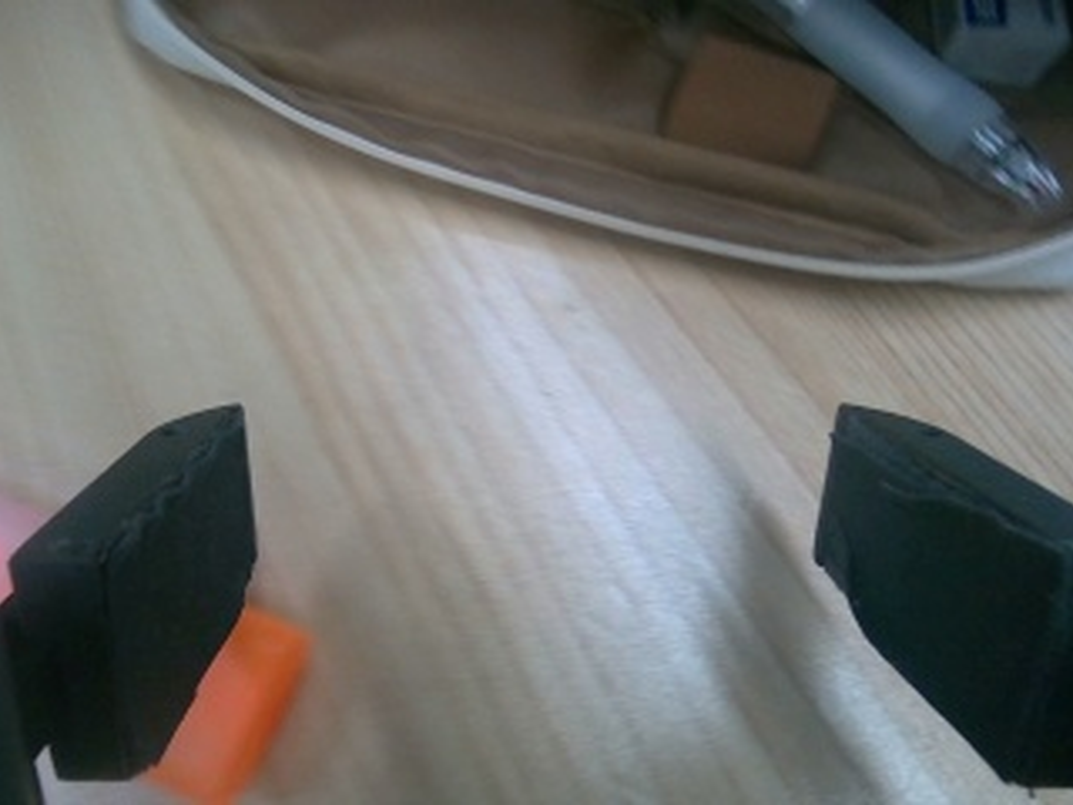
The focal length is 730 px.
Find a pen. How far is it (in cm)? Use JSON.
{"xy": [940, 109], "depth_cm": 12.5}
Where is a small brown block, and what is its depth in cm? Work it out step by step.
Location: (752, 102)
Edges: (683, 83), (823, 130)
Size in pixels = √((823 − 683)² + (130 − 83)²) = 148 px
Real size ≈ 2.6 cm
Distance = focal length × real size / size in pixels = 730 × 2.6 / 148 = 12.8 cm
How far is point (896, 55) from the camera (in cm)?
12.9
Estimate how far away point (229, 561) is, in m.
0.084
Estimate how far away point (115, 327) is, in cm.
13.3
